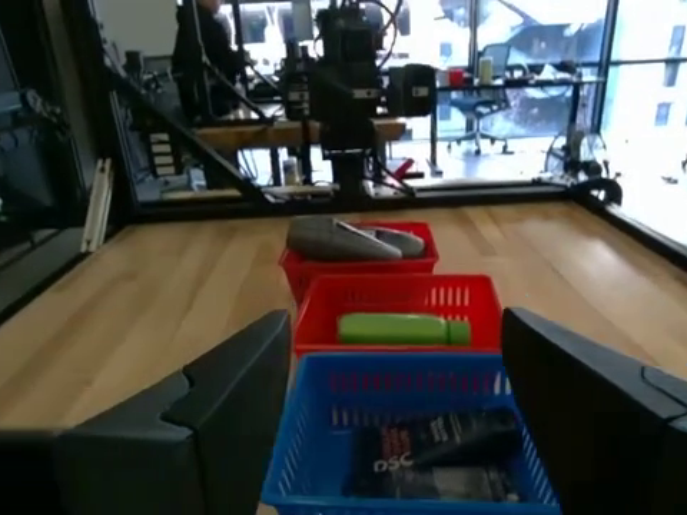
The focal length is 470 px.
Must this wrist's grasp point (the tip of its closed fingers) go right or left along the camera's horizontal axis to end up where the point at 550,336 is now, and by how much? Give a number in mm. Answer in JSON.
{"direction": "right", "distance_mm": 24}

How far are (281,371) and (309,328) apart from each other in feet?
0.862

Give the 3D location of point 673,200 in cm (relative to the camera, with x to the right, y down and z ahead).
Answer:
(239.6, -41.1, 325.4)

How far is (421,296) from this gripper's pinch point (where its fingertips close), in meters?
0.303

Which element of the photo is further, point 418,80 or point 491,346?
point 418,80

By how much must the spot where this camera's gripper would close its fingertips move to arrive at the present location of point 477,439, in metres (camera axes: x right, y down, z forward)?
(0.065, 0.090, 0.165)

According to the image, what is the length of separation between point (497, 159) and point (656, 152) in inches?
53.74

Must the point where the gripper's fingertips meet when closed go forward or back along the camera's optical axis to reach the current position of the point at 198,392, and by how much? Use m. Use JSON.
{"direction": "back", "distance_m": 0.041}

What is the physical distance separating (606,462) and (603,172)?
3.659 meters

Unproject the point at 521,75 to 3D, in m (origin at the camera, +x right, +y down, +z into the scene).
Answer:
(1.594, -1.631, 4.068)

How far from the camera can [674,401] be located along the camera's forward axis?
6.1cm

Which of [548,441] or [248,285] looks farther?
[248,285]

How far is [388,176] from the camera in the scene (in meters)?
0.762

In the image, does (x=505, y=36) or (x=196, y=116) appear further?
(x=505, y=36)

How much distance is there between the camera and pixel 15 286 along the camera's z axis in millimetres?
559

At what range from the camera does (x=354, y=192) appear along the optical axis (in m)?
0.737

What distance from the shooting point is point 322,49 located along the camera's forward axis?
21.86 inches

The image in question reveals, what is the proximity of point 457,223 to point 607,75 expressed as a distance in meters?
4.187

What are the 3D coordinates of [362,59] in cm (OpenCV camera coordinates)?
(2.3, -23.4, 54.6)

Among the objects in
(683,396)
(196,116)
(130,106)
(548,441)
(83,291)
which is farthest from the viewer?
(196,116)

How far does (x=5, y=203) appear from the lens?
29.18 inches

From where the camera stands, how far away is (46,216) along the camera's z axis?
0.779 m

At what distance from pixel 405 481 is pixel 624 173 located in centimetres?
443.3

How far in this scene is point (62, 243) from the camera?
68.6 centimetres

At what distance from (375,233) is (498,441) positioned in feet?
0.831

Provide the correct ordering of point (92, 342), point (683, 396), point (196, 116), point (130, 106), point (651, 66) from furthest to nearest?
point (651, 66) > point (196, 116) > point (130, 106) > point (92, 342) > point (683, 396)

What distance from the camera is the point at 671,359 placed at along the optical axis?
36.1 cm
